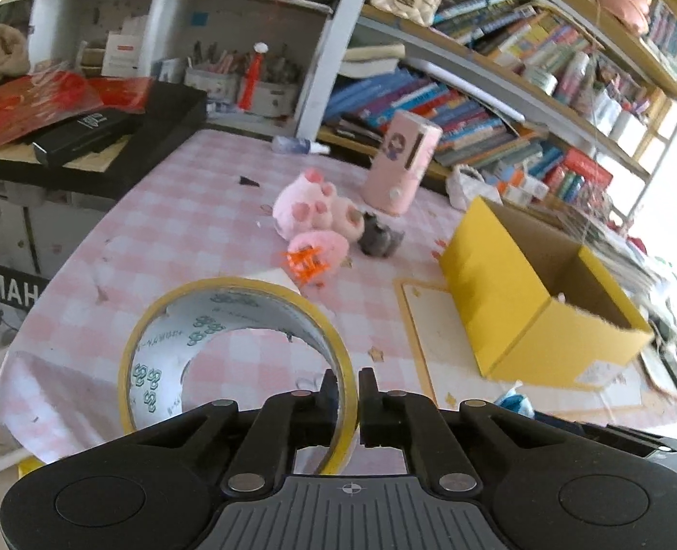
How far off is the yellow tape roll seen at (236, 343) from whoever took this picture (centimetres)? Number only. 29.6
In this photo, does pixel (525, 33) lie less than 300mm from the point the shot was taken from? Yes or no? no
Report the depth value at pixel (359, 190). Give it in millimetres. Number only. 637
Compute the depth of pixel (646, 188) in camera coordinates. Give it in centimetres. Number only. 74.8
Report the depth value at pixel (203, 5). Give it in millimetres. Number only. 730
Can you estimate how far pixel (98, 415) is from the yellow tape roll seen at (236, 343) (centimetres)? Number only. 13.4
